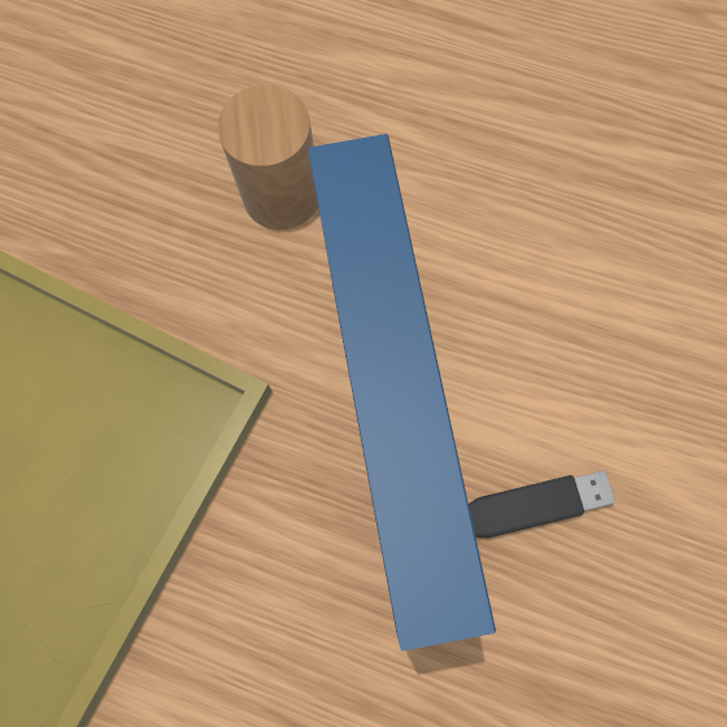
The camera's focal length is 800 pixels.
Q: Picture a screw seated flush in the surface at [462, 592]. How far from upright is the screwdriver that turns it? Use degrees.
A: About 0°.
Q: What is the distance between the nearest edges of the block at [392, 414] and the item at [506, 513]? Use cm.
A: About 0.9 cm.
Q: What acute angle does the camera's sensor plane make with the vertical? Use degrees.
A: About 74°.
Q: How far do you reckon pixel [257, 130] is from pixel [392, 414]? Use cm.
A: About 13.3 cm.
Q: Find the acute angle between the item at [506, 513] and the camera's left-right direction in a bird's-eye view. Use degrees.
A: About 13°.
